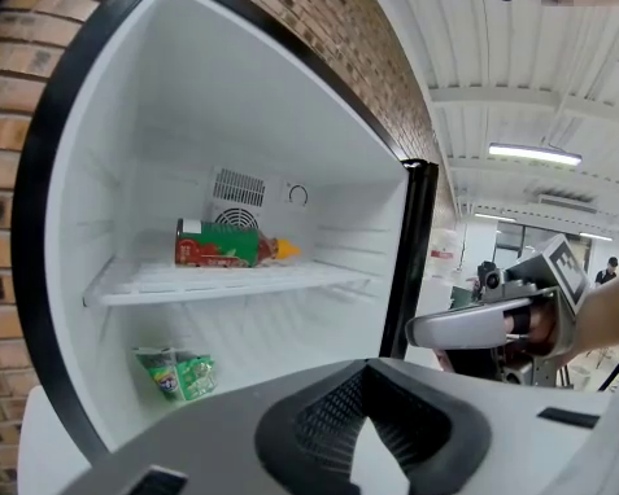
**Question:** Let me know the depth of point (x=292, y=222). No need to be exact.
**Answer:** Point (x=292, y=222) sits about 41 cm away.

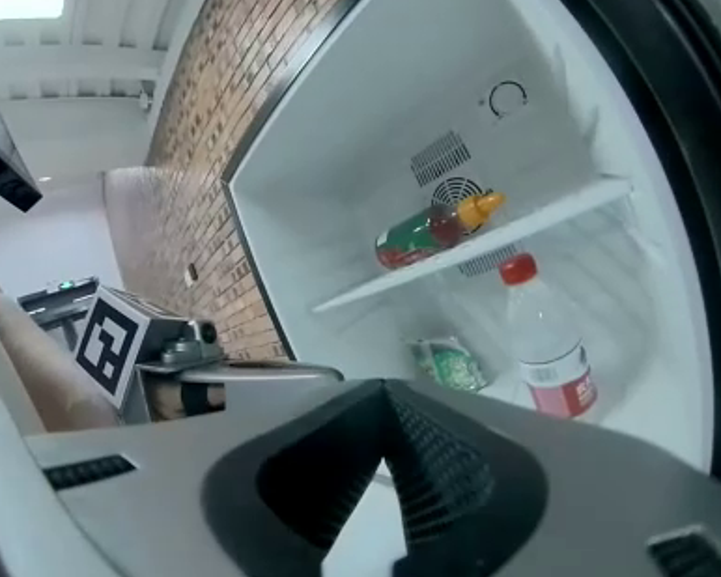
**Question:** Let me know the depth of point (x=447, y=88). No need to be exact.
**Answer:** Point (x=447, y=88) sits about 27 cm away.

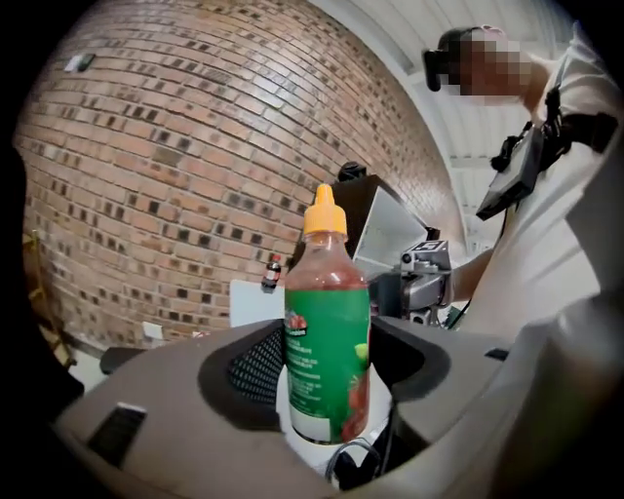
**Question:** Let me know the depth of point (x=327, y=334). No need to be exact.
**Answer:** Point (x=327, y=334) sits about 8 cm away.

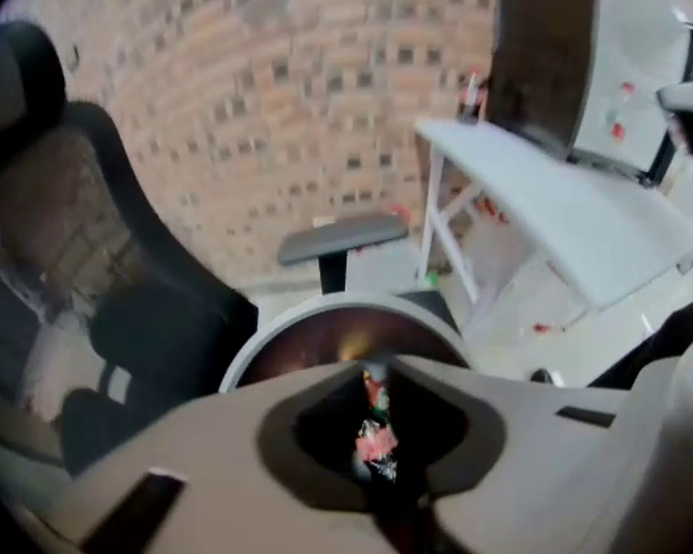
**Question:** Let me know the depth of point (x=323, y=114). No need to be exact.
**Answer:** Point (x=323, y=114) sits about 45 cm away.

